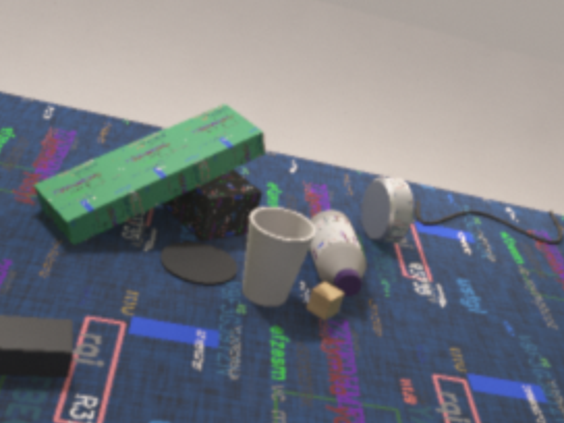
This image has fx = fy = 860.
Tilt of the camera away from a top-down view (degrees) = 64
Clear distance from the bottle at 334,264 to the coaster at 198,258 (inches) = 3.6
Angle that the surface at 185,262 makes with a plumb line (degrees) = 90
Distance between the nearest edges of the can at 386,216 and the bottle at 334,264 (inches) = 2.1
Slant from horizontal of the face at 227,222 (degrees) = 90
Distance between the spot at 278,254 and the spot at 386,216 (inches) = 9.6
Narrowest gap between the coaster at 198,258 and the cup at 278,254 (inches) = 0.6
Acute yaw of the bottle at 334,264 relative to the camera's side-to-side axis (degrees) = 82
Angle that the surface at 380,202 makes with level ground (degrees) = 89
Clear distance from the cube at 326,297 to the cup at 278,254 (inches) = 0.9
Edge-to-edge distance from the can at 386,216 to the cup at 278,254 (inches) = 7.2
